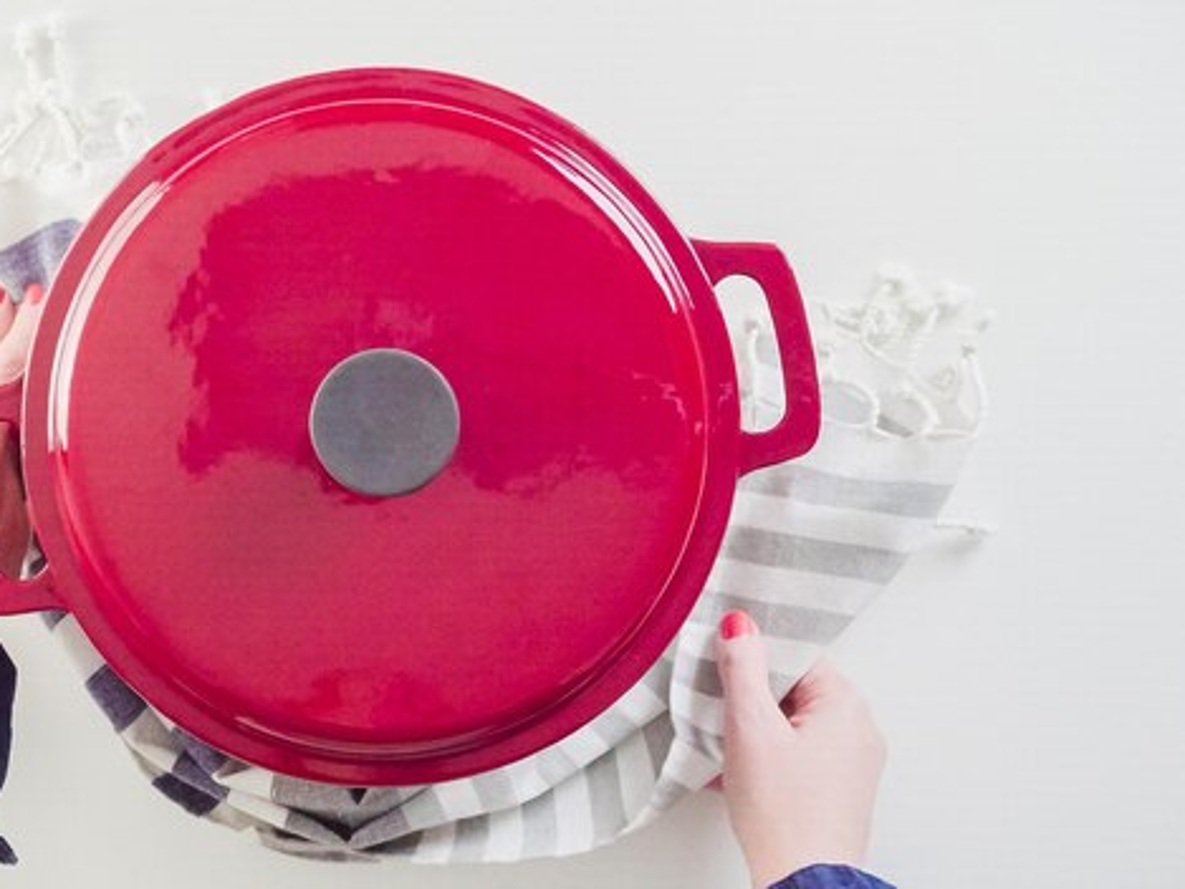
Operator: Determine the length of the pot handle at (789, 349).
1. 13.8 cm
2. 22.8 cm
3. 5.1 cm
4. 8.4 cm
Robot: 4
Operator: What's the actual width across the red lid?
1. 26.8 cm
2. 51.8 cm
Robot: 1
Operator: Pick the nearer of the red lid and the striped kitchen towel.
1. the striped kitchen towel
2. the red lid
Robot: 2
Operator: The pot handle at (789, 349) — depth?
1. 144.7 cm
2. 77.5 cm
3. 41.5 cm
Robot: 2
